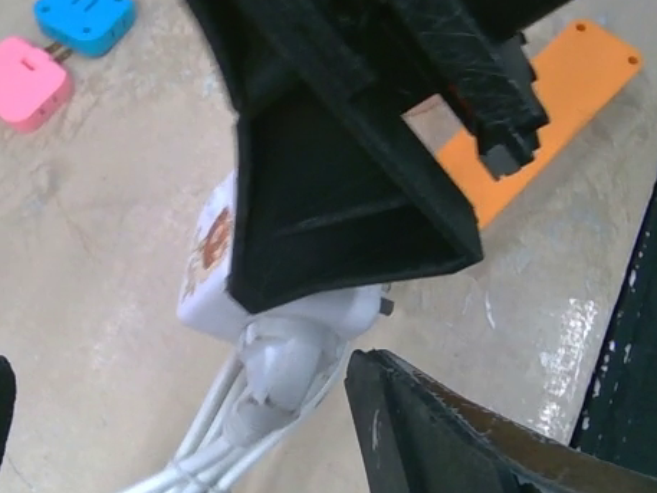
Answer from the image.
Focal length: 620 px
The depth of the spot at (640, 36) is 17.7 in.
The spot at (235, 306) lies at a distance from the spot at (101, 472) of about 7.8 in.
The scene depth at the spot at (240, 314) is 8.2 in.
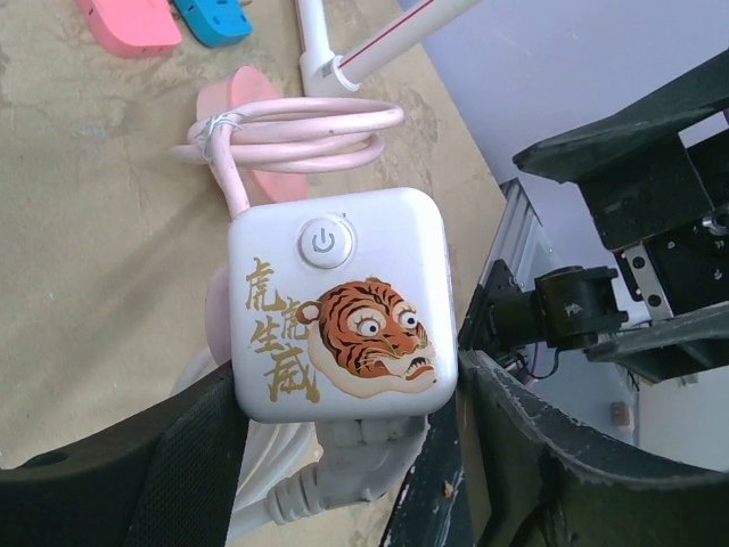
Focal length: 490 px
The depth of the spot at (548, 312) is 20.3 in.
The spot at (137, 448) lies at a distance from the spot at (548, 312) of about 19.5 in.
The scene depth at the spot at (427, 473) is 17.6 in.
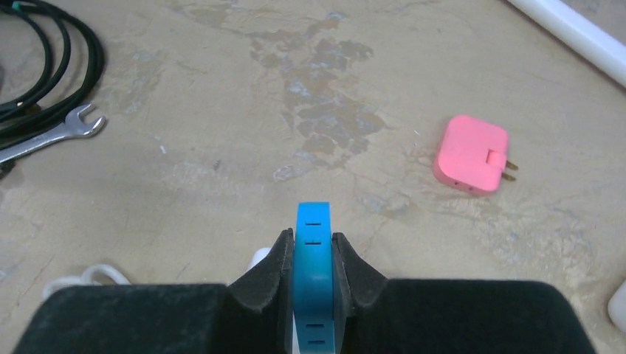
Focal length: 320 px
The depth of the spot at (149, 188) is 10.9 in.
The spot at (502, 248) lies at a distance from the spot at (180, 235) of about 10.6 in.
The scene depth at the spot at (551, 28) is 13.0 in.
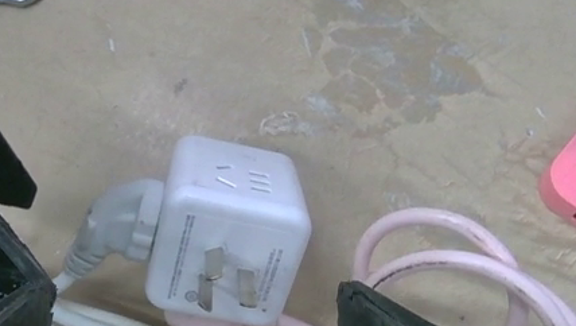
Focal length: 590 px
The depth of the spot at (439, 66) is 12.7 in.
The spot at (439, 66) lies at a distance from the spot at (245, 178) of about 5.7 in.
The scene depth at the spot at (245, 178) is 9.0 in.
